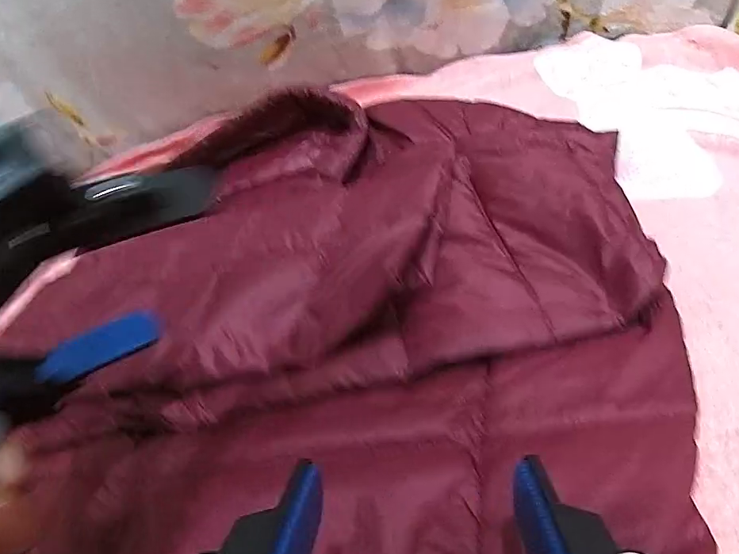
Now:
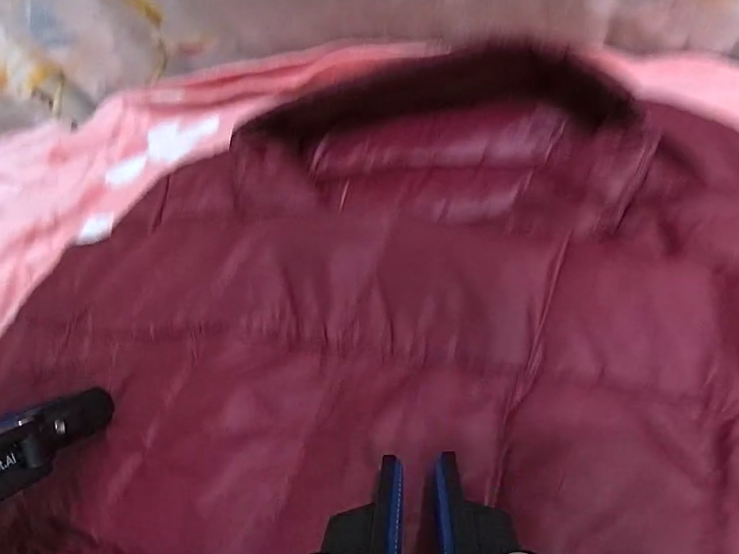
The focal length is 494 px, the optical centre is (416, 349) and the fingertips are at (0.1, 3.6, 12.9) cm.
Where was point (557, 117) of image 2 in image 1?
[324, 134]
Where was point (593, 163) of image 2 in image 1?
[333, 157]
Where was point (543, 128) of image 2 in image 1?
[314, 144]
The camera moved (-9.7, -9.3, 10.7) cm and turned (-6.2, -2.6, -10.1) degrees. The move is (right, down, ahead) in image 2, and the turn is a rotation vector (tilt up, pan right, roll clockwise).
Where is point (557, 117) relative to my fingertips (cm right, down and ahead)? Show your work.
Same point in image 1: (324, 134)
Lens distortion: too large to triangulate
Estimated depth: about 23.2 cm
Right of the camera: about 7.4 cm
Down from the camera: about -12.2 cm
Offset = (right, down, depth) - fingertips = (7.4, -12.2, 23.2) - (0.1, 3.6, 12.9) = (7.3, -15.8, 10.3) cm
Is that point where the fingertips would close? no
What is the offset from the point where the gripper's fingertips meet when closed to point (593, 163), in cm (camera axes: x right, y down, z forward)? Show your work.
Same point in image 1: (333, 157)
Lens distortion: too large to triangulate
Estimated depth: about 18.8 cm
Right of the camera: about 7.5 cm
Down from the camera: about -7.8 cm
Offset = (right, down, depth) - fingertips = (7.5, -7.8, 18.8) - (0.1, 3.6, 12.9) = (7.4, -11.4, 5.9) cm
Is that point where the fingertips would close? no
